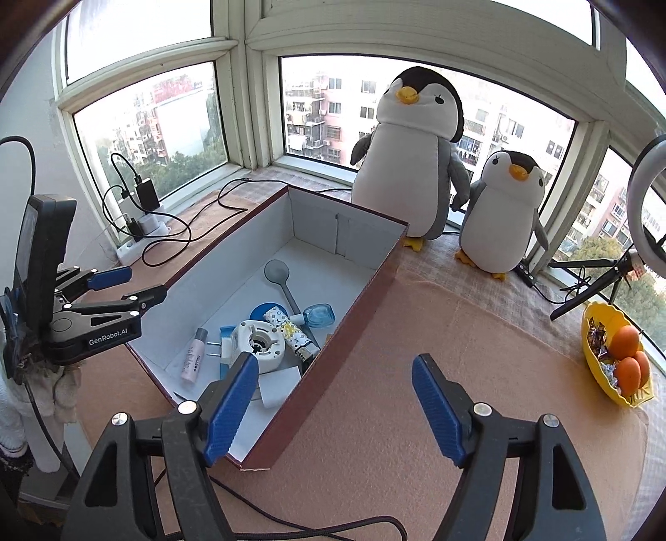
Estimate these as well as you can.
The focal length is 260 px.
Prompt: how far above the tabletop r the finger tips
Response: ~16.3 centimetres

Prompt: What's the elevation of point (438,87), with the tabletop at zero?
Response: ~27.0 centimetres

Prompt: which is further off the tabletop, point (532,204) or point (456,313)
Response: point (532,204)

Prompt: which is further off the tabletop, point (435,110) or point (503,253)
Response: point (435,110)

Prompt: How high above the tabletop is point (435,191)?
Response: ~10.6 centimetres

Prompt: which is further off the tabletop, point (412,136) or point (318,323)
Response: point (412,136)

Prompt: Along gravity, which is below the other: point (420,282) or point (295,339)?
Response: point (420,282)

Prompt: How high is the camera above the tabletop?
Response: ~28.6 centimetres

